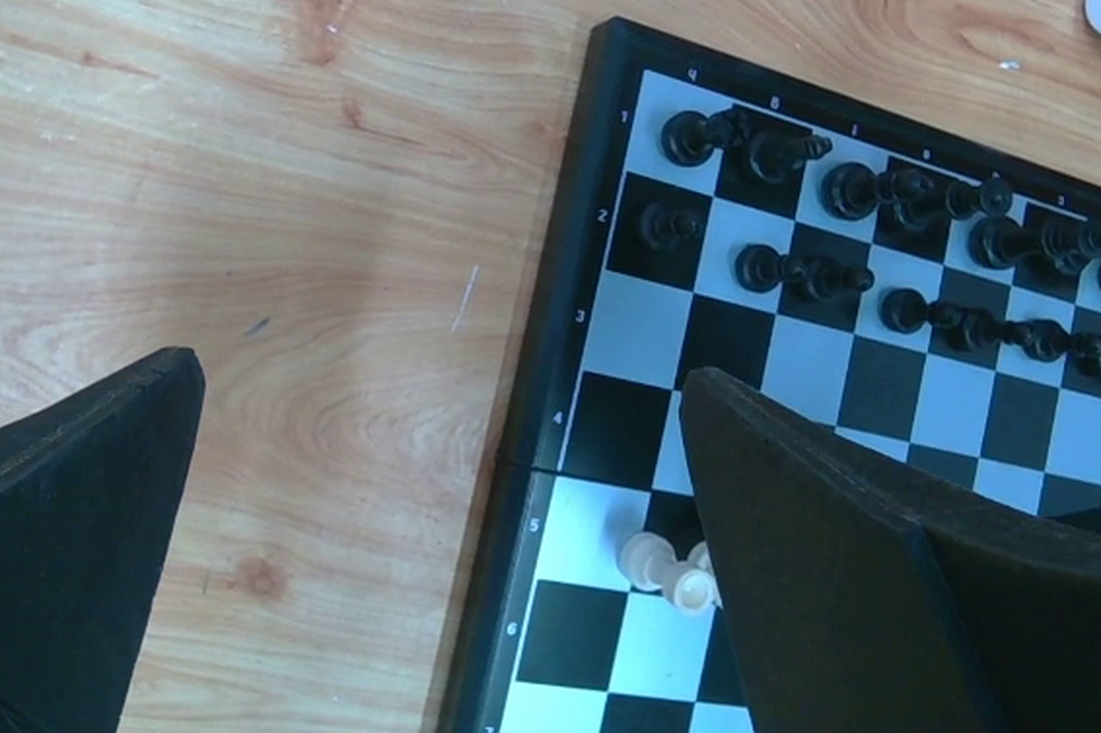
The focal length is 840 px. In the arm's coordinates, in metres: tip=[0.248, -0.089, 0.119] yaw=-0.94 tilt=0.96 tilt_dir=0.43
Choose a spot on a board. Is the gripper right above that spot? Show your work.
Board: pixel (582, 660)
Where the gripper would land: (343, 354)
Offset right in the image ≈ 0.074 m
Offset up in the image ≈ -0.092 m
Image right, in the arm's axes = (cos(yaw), sin(yaw)) = (cos(-0.94), sin(-0.94)) = (0.590, -0.808)
Image up, in the arm's axes = (-sin(yaw), cos(yaw)) = (0.808, 0.590)
Move = offset right * image right + offset up * image up = 0.074 * (0.590, -0.808) + (-0.092) * (0.808, 0.590) = (-0.031, -0.114) m
Target = tip + move = (0.248, -0.089) + (-0.031, -0.114) = (0.217, -0.203) m
Length of the move = sqrt((-0.031)^2 + (-0.114)^2) = 0.118 m
Lined up (within 0.02 m)? 0.118 >= 0.02, so no
